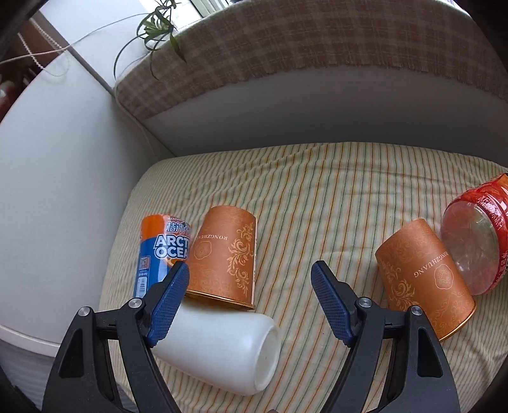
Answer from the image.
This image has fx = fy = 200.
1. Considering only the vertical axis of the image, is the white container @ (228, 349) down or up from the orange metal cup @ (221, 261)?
down
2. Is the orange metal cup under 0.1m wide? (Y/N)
Y
